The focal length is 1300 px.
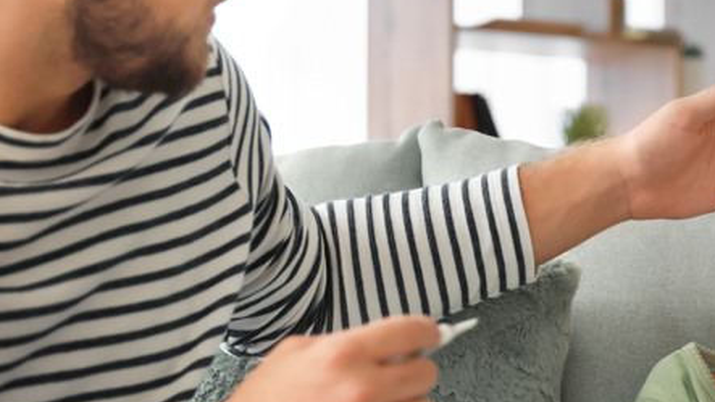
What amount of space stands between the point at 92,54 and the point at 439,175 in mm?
708

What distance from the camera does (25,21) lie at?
3.57 feet

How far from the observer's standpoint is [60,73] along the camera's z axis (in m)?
1.12

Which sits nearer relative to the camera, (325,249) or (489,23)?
(325,249)

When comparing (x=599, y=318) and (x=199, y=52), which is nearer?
(x=199, y=52)

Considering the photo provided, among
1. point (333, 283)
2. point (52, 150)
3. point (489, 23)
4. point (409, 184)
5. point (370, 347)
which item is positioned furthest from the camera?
point (489, 23)

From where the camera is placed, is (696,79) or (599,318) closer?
(599,318)

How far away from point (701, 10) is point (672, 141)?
131 inches

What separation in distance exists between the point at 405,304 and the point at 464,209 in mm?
120

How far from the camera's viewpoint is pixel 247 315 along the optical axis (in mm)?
1394

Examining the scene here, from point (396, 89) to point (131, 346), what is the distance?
277 cm

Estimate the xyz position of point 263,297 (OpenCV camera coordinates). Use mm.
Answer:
(-97, 101, 1365)

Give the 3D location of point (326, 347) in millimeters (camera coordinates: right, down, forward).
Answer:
(-20, 98, 876)

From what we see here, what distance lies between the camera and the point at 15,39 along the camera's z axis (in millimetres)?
1087

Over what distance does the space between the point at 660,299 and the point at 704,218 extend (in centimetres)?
11

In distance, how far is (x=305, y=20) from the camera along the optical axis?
3992mm

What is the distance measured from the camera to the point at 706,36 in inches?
177

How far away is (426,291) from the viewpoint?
1393 mm

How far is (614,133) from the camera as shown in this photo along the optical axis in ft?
13.9

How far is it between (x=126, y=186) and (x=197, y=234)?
79mm

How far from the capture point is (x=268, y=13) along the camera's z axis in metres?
3.96

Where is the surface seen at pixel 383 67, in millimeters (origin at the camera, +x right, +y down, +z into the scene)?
(78, -404, 3924)

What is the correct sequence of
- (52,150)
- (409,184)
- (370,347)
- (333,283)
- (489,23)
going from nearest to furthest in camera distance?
(370,347) → (52,150) → (333,283) → (409,184) → (489,23)
